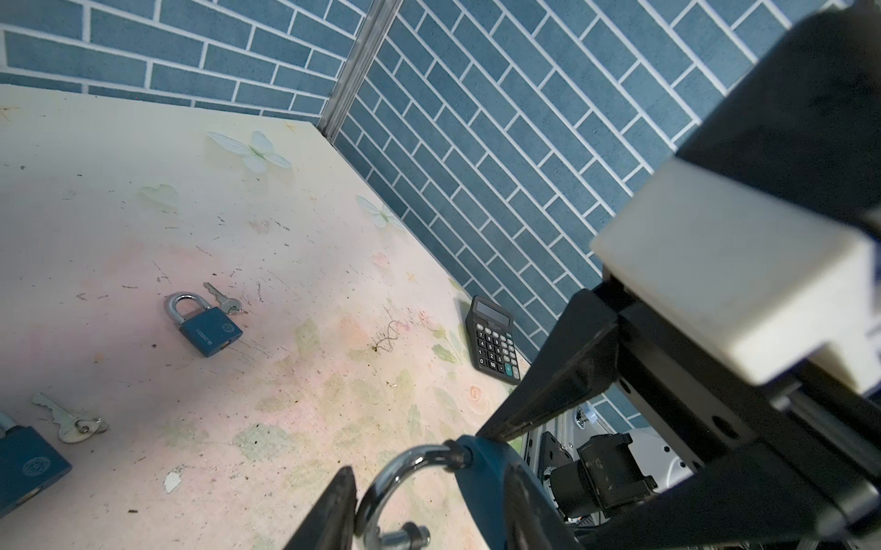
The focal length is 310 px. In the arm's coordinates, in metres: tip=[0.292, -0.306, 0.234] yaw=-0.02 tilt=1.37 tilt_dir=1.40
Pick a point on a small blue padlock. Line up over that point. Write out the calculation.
Small blue padlock: at (209, 331)
Where the gripper would land: (396, 496)
Error right in the picture ≈ -0.093 m
Error up in the picture ≈ 0.164 m
Picture right, in the arm's axes = (cos(yaw), sin(yaw)) = (cos(-0.02), sin(-0.02)) = (1.000, -0.020)
Picture up, in the arm's axes = (-sin(yaw), cos(yaw)) = (0.020, 1.000)
Move = error right × picture right + error up × picture up = -0.093 × (1.000, -0.020) + 0.164 × (0.020, 1.000) = (-0.090, 0.166) m
Goal = tip + move = (0.292, -0.306) + (-0.090, 0.166) = (0.202, -0.140) m
Length of the move = √((-0.090)² + 0.166²) = 0.189 m
Already lined up (within 0.02 m)? 0.189 ≥ 0.02, so no
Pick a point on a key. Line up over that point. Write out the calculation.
Key: at (231, 306)
Where the gripper would land: (396, 496)
Error right in the picture ≈ -0.091 m
Error up in the picture ≈ 0.207 m
Picture right, in the arm's axes = (cos(yaw), sin(yaw)) = (cos(-0.02), sin(-0.02)) = (1.000, -0.020)
Picture up, in the arm's axes = (-sin(yaw), cos(yaw)) = (0.020, 1.000)
Move = error right × picture right + error up × picture up = -0.091 × (1.000, -0.020) + 0.207 × (0.020, 1.000) = (-0.087, 0.209) m
Goal = tip + move = (0.292, -0.306) + (-0.087, 0.209) = (0.205, -0.097) m
Length of the move = √((-0.087)² + 0.209²) = 0.226 m
Already lined up (within 0.02 m)? 0.226 ≥ 0.02, so no
